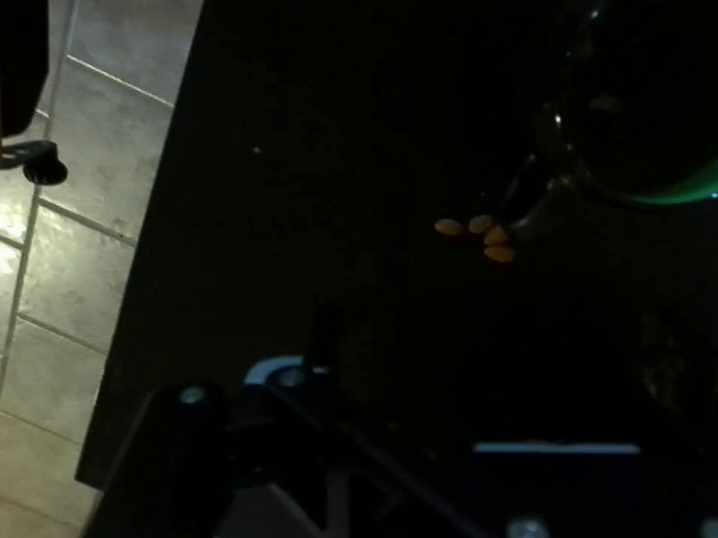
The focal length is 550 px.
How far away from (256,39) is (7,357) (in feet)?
4.79

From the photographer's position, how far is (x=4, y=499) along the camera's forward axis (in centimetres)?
167.4

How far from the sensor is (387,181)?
0.33 meters

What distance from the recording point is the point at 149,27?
109.4 cm

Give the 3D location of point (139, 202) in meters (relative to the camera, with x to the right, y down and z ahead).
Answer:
(-0.481, -0.146, 1.237)

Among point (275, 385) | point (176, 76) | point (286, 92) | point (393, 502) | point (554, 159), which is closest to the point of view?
point (393, 502)

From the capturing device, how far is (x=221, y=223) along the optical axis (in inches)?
14.11

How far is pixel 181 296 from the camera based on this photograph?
1.259 ft

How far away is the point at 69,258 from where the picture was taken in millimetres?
1312

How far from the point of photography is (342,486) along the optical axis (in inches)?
3.78

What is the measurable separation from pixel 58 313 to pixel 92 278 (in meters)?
0.14

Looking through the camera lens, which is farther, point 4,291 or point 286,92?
point 4,291

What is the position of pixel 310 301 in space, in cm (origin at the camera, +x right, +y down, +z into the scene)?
(-3.2, 2.2, 36.9)

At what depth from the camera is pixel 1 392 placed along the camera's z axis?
1506 mm

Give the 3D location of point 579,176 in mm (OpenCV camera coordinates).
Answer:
(87, -36, 212)

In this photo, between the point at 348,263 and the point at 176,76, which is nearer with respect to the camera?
the point at 348,263

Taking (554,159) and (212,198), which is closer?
(554,159)

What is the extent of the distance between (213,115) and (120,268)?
3.546 ft

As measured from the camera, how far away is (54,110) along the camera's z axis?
1174 millimetres

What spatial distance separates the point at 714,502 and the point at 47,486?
1911 millimetres

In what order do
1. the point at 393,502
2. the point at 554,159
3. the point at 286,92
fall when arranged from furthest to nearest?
the point at 286,92 → the point at 554,159 → the point at 393,502

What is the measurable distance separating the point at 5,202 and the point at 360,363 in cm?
121.3

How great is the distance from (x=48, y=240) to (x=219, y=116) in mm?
1151
